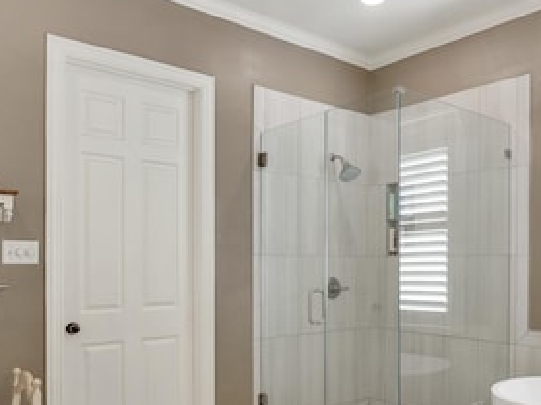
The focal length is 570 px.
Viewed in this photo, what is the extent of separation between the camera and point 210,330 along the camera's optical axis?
3.59 m

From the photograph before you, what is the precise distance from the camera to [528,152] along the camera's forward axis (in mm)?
3382

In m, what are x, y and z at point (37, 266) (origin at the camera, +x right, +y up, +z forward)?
(-1.16, -0.35, 3.10)

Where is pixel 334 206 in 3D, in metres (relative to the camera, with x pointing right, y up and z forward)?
(0.42, -0.03, 3.55)

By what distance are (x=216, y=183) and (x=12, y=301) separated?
133 cm

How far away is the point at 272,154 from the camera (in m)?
3.91

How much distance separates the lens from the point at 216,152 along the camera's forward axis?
148 inches

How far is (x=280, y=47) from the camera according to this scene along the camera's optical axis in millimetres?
4153

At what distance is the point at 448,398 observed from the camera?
3.15 metres

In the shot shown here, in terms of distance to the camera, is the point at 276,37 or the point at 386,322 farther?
the point at 276,37

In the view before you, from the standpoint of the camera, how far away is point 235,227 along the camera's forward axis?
3797 mm

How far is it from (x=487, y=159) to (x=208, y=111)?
1.77 metres

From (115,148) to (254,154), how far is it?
89 centimetres

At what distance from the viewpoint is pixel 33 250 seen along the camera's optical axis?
3092 millimetres

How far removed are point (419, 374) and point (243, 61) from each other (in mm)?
2329

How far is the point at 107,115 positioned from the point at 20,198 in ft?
2.28

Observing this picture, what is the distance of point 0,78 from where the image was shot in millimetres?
3115

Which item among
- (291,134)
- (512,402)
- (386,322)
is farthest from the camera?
(291,134)

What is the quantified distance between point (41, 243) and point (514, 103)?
2.87 m

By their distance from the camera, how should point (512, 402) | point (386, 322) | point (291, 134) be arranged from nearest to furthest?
1. point (512, 402)
2. point (386, 322)
3. point (291, 134)

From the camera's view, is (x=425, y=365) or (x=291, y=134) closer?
(x=425, y=365)

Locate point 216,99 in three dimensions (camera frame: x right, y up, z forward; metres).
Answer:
(-0.31, 0.63, 3.81)
